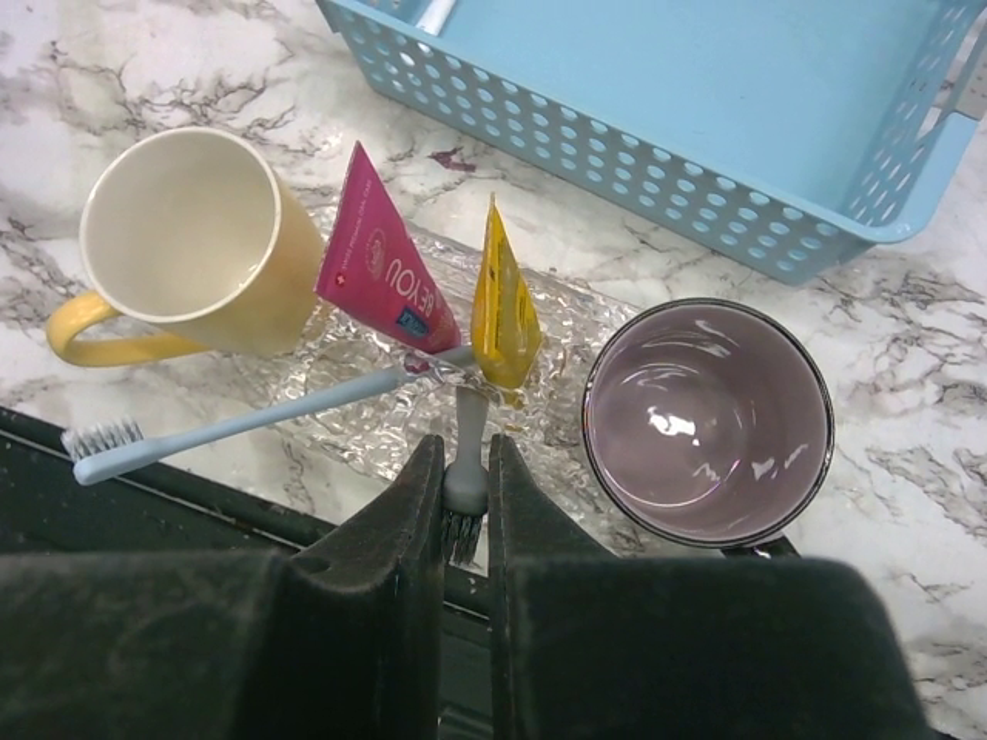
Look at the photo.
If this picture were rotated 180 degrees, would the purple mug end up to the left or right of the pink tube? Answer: Left.
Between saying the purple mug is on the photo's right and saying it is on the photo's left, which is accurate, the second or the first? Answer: The first.
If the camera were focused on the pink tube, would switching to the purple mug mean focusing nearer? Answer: No.
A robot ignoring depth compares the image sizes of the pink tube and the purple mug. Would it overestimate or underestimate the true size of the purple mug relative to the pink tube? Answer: Underestimate.
